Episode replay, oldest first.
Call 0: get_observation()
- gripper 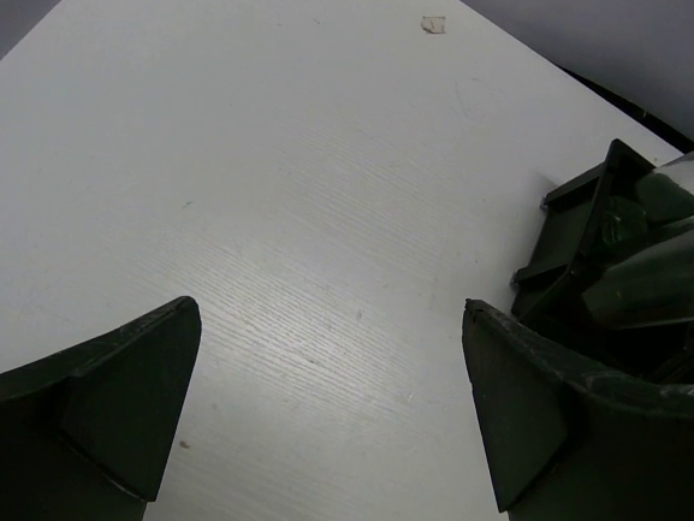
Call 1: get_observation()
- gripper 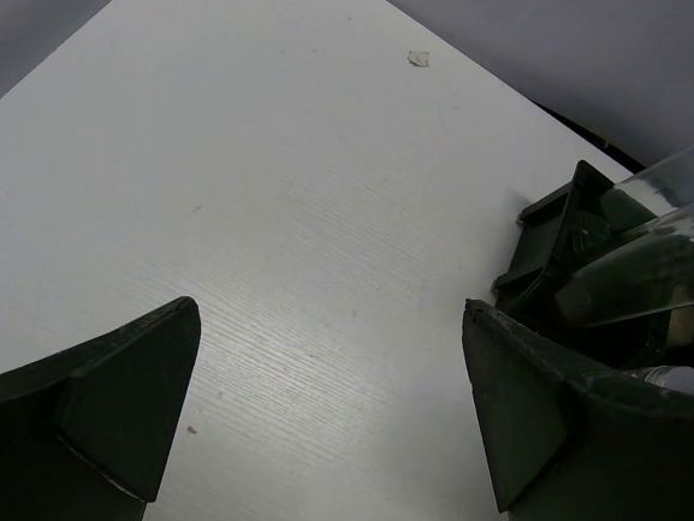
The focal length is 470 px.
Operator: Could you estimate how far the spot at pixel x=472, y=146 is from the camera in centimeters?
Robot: Around 51.0 centimetres
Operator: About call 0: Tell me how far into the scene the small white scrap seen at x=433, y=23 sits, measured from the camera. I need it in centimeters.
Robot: Around 47.2 centimetres
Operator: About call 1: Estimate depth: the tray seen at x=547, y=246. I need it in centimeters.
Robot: Around 41.9 centimetres
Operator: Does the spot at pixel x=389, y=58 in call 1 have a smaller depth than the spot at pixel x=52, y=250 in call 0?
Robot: Nope
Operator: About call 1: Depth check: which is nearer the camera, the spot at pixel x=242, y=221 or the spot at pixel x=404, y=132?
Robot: The spot at pixel x=242, y=221
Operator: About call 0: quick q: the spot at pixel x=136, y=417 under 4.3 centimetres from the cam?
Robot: Nope
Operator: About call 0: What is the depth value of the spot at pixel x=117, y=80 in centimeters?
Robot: Around 36.0 centimetres
